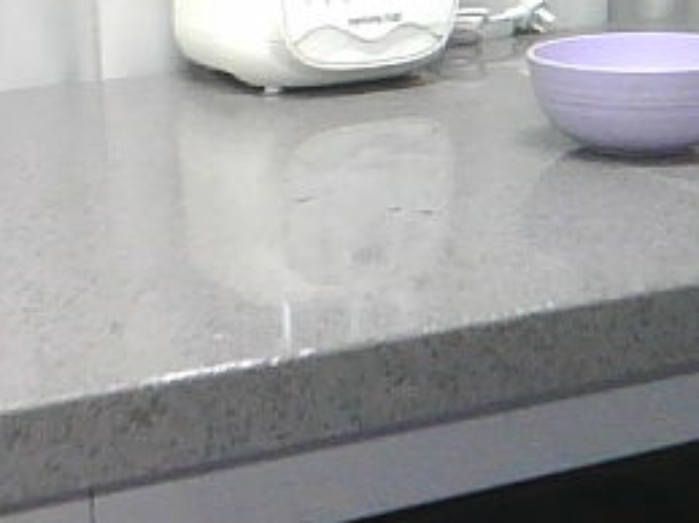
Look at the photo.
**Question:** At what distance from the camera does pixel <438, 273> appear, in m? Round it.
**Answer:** Its depth is about 0.63 meters.

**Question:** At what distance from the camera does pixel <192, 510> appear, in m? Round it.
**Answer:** Its depth is about 0.54 meters.

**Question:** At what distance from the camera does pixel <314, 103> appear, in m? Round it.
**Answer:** Its depth is about 1.00 meters.

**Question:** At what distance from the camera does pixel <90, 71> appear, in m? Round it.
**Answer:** Its depth is about 1.13 meters.

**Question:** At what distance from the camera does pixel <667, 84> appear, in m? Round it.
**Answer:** Its depth is about 0.78 meters.

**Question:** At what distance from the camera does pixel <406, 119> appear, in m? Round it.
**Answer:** Its depth is about 0.94 meters.

